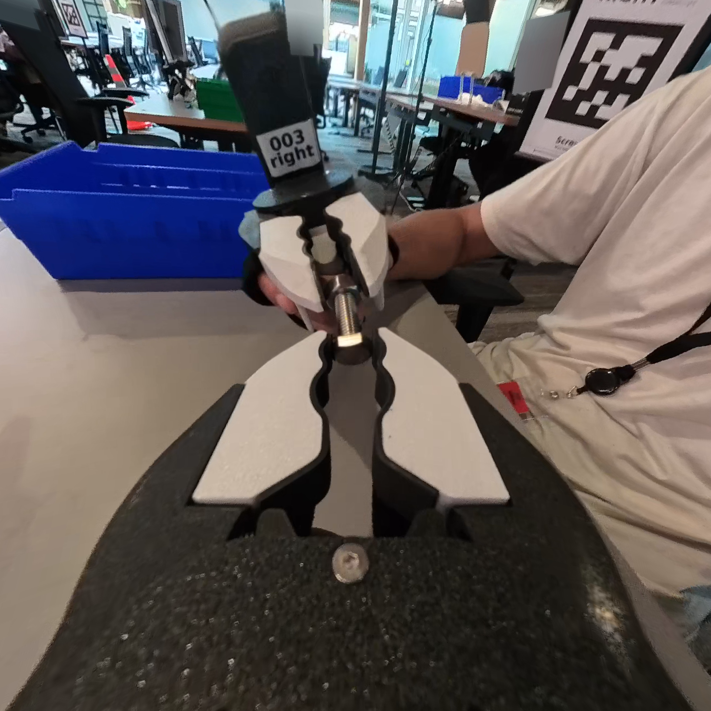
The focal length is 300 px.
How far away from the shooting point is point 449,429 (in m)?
0.079

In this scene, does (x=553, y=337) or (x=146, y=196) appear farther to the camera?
(x=553, y=337)

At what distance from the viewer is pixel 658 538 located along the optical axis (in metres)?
0.299

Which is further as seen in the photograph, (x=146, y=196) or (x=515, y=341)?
(x=515, y=341)

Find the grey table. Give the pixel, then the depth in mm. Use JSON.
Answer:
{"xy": [115, 384], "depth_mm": 257}

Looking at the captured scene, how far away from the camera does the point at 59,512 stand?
0.186m

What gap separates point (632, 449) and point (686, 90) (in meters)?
0.360

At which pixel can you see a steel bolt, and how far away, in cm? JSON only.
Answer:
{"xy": [345, 311], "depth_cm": 12.8}

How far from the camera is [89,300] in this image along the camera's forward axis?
33.4cm

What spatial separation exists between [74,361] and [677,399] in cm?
57.4

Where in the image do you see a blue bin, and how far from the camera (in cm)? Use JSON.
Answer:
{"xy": [127, 215], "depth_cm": 31.2}

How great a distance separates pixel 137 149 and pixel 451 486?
23.64 inches

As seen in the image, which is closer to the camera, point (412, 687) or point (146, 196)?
point (412, 687)

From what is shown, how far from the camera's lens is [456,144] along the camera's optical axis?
2.474 meters

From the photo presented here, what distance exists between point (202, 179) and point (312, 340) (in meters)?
0.506

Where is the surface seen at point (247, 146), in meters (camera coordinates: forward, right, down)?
(1.512, -0.545, -1.061)

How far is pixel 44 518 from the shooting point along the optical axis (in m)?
0.183

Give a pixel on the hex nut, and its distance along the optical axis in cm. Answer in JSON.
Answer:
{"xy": [348, 341], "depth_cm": 11.9}

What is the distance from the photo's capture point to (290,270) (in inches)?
5.60

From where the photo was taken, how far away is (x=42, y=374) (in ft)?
0.842

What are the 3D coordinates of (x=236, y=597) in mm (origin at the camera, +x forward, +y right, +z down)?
(45, -18, 37)
